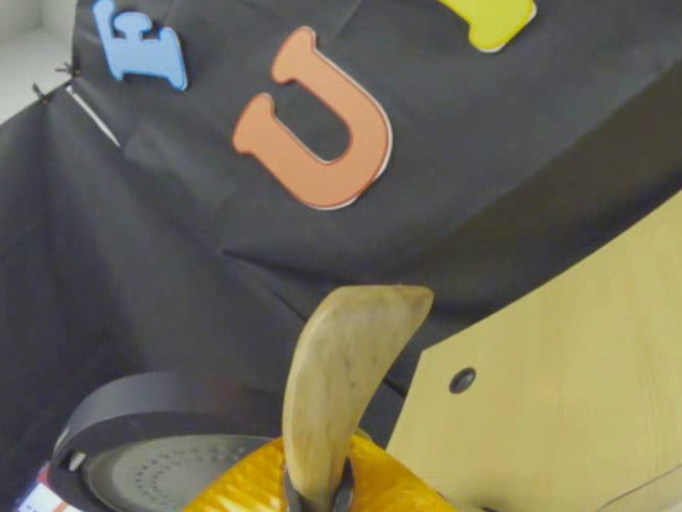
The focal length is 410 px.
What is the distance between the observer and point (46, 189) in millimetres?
968

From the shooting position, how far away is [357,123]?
2.188 feet

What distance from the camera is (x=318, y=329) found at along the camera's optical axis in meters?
0.095

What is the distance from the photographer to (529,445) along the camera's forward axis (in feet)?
1.295

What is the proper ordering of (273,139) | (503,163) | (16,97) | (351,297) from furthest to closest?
1. (16,97)
2. (273,139)
3. (503,163)
4. (351,297)

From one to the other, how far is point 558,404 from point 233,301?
0.859 metres

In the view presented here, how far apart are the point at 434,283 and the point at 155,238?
73.6cm

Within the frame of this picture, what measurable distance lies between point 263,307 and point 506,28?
0.920 meters

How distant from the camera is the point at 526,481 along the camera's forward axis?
1.148 ft

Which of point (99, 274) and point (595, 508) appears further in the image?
point (99, 274)

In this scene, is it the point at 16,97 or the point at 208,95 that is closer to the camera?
the point at 208,95

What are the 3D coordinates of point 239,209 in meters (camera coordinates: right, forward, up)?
(-0.236, 0.941, 0.127)

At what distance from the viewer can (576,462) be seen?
31.7 cm

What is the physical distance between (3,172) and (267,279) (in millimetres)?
847

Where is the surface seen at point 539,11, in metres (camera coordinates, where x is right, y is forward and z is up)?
(0.266, 0.403, 0.368)

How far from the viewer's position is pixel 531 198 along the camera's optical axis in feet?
1.965

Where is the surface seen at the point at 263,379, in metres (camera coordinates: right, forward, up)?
(-0.205, 1.041, -0.375)

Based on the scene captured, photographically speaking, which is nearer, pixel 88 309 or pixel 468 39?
pixel 468 39

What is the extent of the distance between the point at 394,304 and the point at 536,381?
485 mm

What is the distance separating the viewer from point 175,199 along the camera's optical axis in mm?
1022

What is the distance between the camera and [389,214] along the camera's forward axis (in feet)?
2.474

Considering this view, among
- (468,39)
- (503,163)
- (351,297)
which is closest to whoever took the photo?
(351,297)

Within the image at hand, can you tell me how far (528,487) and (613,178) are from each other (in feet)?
1.608
